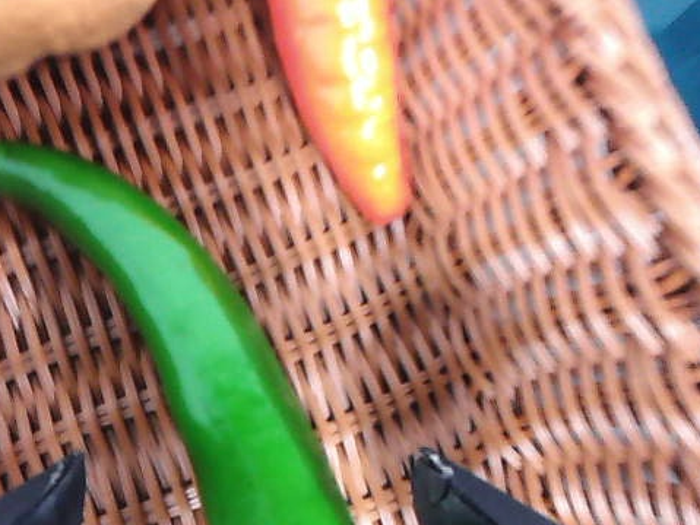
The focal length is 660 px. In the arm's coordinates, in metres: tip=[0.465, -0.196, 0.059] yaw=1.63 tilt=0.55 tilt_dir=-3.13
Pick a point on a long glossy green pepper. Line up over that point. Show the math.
Long glossy green pepper: at (228, 411)
Spot straight below the gripper: (251, 473)
Gap right in the picture ≈ -0.004 m
Gap up in the picture ≈ 0.012 m
Picture right, in the arm's axes = (cos(yaw), sin(yaw)) = (cos(1.63), sin(1.63)) = (-0.059, 0.998)
Picture up, in the arm's axes = (-sin(yaw), cos(yaw)) = (-0.998, -0.059)
Move = gap right * picture right + gap up * picture up = -0.004 * (-0.059, 0.998) + 0.012 * (-0.998, -0.059) = (-0.012, -0.005) m
New position = tip + move = (0.465, -0.196) + (-0.012, -0.005) = (0.453, -0.201) m
Length of the move = sqrt((-0.012)^2 + (-0.005)^2) = 0.013 m
Lined up already (within 0.02 m)? 0.013 < 0.02, so yes
